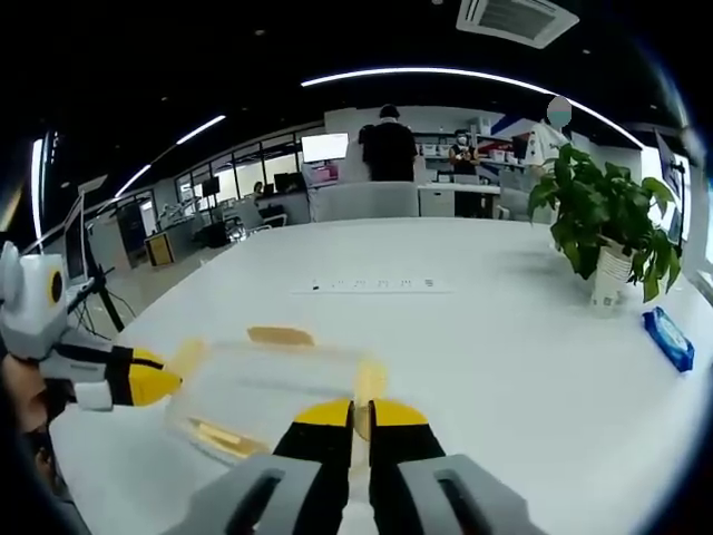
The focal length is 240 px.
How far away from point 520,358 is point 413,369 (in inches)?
5.44

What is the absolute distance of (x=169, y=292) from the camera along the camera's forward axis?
52.2 centimetres

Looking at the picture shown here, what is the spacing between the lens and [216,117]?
261.8cm

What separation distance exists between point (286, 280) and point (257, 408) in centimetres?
32.6

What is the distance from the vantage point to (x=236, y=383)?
0.229 m

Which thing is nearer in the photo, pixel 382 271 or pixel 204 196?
pixel 382 271

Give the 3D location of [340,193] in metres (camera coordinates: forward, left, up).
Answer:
(0.952, 0.077, 0.400)

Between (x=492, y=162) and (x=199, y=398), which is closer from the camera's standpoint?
(x=199, y=398)

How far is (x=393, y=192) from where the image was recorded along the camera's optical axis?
91.5cm

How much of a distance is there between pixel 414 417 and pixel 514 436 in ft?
0.500

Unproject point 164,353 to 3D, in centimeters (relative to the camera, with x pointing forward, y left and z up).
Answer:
(28.5, 33.1, -11.6)

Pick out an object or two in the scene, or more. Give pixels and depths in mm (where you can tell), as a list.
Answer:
- small blue pack (670, 339)
- latch (280, 334)
- potted plant (606, 230)
- lit wall screen (323, 146): 2300 mm

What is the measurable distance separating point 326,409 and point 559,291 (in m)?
0.476

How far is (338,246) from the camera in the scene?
66.3 cm

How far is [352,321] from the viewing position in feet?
1.114

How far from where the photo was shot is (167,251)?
3.187 m

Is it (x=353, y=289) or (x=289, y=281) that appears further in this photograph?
(x=289, y=281)

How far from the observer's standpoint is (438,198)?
229.4 cm
